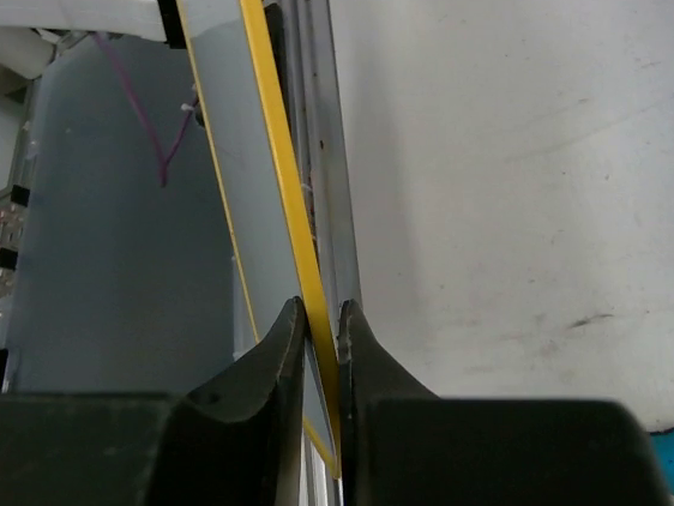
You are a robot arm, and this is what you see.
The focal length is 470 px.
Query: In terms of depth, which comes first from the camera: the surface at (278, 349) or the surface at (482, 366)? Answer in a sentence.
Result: Comparing how far the surface at (278, 349) and the surface at (482, 366) are from the camera, the nearer is the surface at (278, 349).
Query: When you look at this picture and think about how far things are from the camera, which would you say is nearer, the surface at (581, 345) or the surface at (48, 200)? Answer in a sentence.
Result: The nearer to the camera, of the surface at (581, 345) and the surface at (48, 200), is the surface at (581, 345).
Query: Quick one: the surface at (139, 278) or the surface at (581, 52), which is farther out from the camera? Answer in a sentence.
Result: Of the surface at (581, 52) and the surface at (139, 278), the more remote from the camera is the surface at (139, 278).
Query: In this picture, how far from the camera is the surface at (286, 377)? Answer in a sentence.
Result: The estimated depth of the surface at (286, 377) from the camera is 9.1cm.
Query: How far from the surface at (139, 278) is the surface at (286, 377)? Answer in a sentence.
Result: Going straight from the surface at (286, 377) to the surface at (139, 278) covers 51.7cm.
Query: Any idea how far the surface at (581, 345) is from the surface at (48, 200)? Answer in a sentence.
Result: In the real scene, the surface at (581, 345) and the surface at (48, 200) are separated by 75.5cm, point to point.
